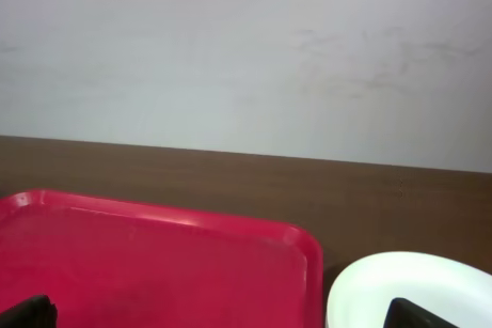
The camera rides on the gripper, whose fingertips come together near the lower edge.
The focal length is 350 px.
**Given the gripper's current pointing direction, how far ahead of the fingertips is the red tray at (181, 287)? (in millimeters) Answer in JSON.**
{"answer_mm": 194}

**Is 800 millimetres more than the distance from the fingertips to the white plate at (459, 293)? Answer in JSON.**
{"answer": true}

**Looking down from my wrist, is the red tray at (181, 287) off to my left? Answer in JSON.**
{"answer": true}

